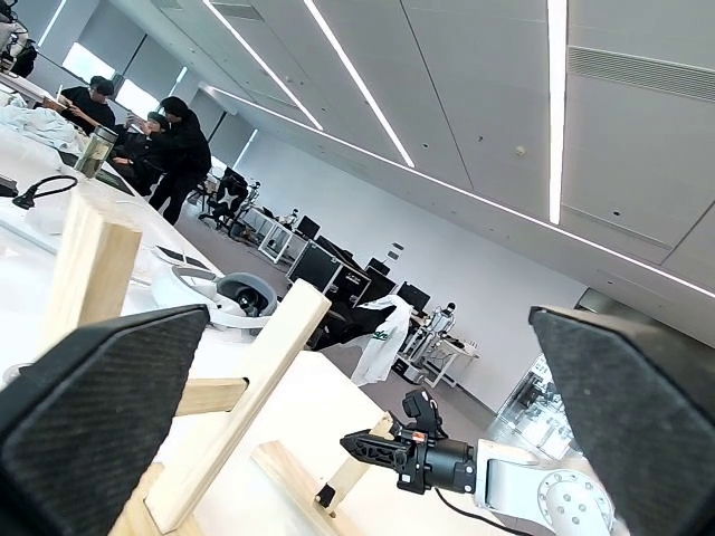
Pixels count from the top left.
<question>Give the depth of the point at (27, 219) relative to the camera.
1: 56.6 cm 2: 103.8 cm</question>
<answer>1</answer>
<question>Tell me which of the point at (286, 321) and the point at (6, 250) is more distant from the lens.
1: the point at (286, 321) 2: the point at (6, 250)</question>
<answer>2</answer>
<question>Does the point at (220, 318) appear deeper in the image than the point at (104, 271)?
1: Yes 2: No</question>
<answer>1</answer>
<question>What's the z-distance of the point at (206, 467) from the camera?
1: 26.7 cm 2: 16.8 cm</question>
<answer>1</answer>
<question>distance camera the point at (239, 395)
1: 27.6 cm 2: 44.6 cm</question>
<answer>1</answer>
